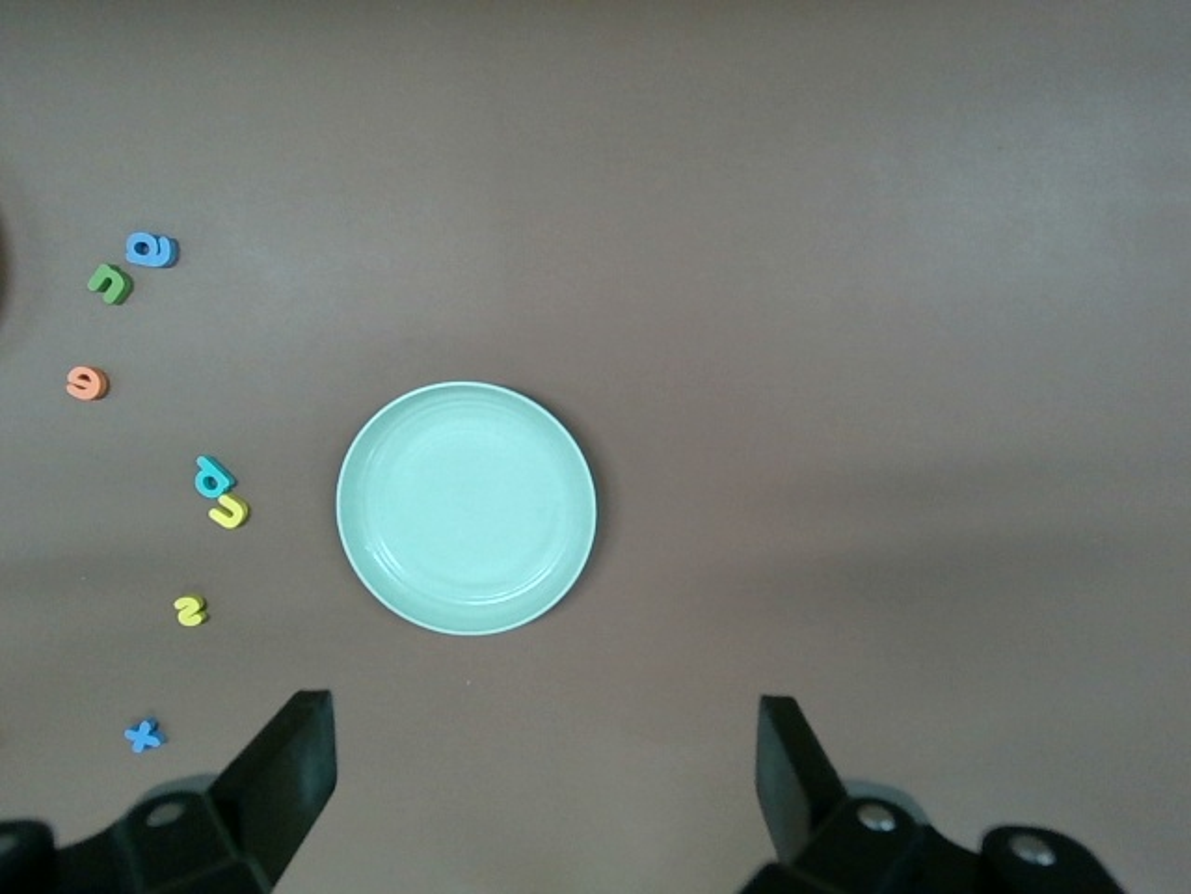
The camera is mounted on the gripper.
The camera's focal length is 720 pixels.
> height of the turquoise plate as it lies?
It's 0.019 m tall.
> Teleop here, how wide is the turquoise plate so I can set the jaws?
I'd say 0.199 m.
